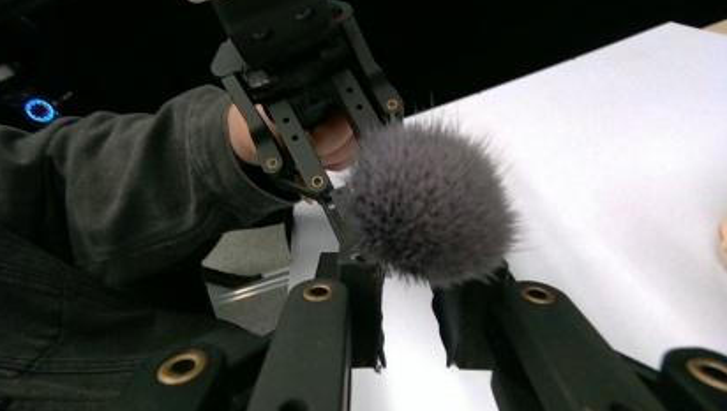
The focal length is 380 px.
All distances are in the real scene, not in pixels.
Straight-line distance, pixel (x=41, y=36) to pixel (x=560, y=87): 93.7 cm.
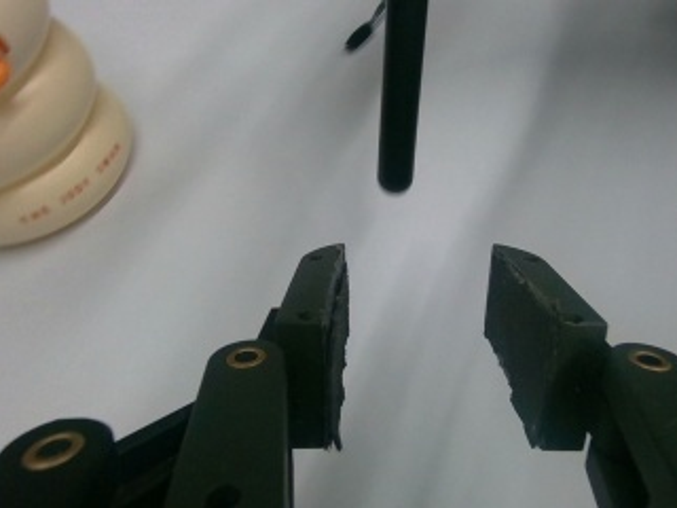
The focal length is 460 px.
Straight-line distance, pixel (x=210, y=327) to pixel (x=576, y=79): 23.7 cm.
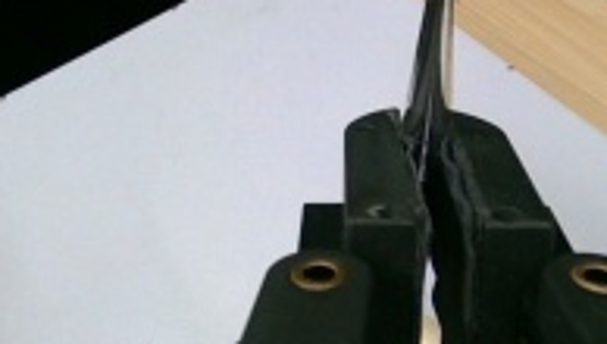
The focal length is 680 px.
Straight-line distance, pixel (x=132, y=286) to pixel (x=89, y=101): 14.4 cm.
